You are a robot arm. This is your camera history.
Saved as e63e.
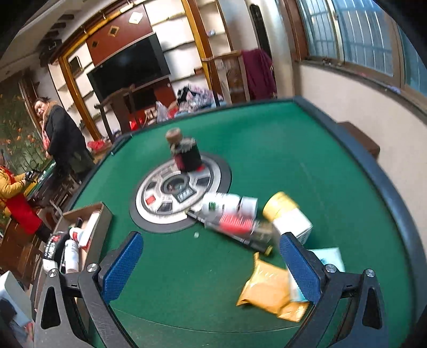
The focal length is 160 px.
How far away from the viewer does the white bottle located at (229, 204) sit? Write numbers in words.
twenty-two centimetres
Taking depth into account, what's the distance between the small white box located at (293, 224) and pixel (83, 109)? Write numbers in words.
three hundred twenty-two centimetres
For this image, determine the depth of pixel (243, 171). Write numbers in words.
thirty-one centimetres
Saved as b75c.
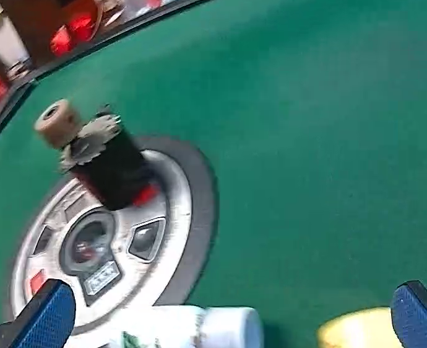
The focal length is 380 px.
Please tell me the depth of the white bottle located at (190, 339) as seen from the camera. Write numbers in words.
seventeen centimetres
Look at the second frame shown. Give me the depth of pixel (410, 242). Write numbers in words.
eighteen centimetres
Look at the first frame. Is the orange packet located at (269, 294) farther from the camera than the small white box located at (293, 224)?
no
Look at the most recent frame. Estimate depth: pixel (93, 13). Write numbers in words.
two hundred twenty-eight centimetres
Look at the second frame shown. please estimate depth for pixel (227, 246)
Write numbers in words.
twenty-four centimetres
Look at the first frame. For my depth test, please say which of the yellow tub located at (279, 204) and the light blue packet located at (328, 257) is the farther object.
the yellow tub
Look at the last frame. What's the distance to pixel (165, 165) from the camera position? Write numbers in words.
thirty-one centimetres
